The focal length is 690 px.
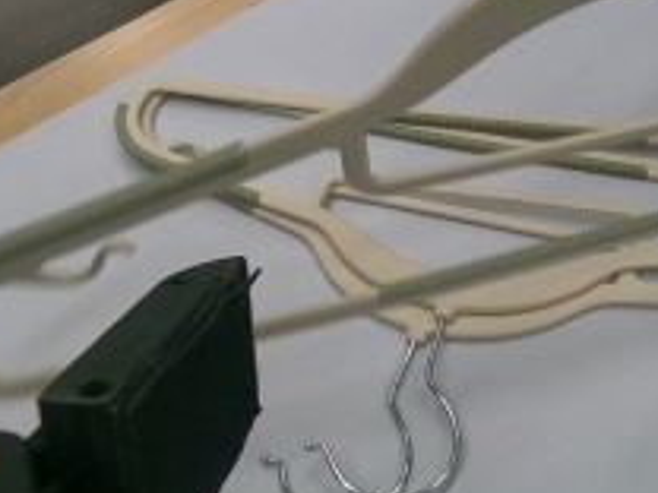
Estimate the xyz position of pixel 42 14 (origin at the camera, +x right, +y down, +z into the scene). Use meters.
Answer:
(-0.715, -0.590, 1.878)

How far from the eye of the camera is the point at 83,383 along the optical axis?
70 millimetres

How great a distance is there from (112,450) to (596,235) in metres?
0.255

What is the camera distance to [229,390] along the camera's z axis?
8.9 cm

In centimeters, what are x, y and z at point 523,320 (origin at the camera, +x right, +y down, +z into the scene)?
(7.8, 3.0, 26.7)

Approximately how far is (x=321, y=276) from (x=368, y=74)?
0.501 ft

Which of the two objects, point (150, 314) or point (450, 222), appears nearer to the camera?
point (150, 314)

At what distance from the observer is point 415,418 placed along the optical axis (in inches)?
9.85

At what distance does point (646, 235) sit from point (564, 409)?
0.310 feet

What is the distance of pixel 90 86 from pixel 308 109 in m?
0.177

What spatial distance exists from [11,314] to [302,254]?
12.9 cm

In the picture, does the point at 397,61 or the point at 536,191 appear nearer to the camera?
the point at 536,191

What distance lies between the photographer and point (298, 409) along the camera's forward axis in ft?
0.862

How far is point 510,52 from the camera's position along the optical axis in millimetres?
396

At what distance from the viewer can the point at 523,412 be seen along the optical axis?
243 mm

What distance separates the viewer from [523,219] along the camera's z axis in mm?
305

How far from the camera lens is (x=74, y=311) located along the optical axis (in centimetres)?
31.8

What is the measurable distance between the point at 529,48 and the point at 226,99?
178 millimetres

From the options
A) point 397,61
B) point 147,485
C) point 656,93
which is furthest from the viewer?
point 397,61

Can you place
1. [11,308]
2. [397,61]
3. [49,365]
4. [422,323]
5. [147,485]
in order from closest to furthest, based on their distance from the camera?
[147,485], [422,323], [49,365], [11,308], [397,61]

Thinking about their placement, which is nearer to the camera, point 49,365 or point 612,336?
point 612,336

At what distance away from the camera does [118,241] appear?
339mm

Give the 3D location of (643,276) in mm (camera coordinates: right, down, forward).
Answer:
(132, 13, 273)
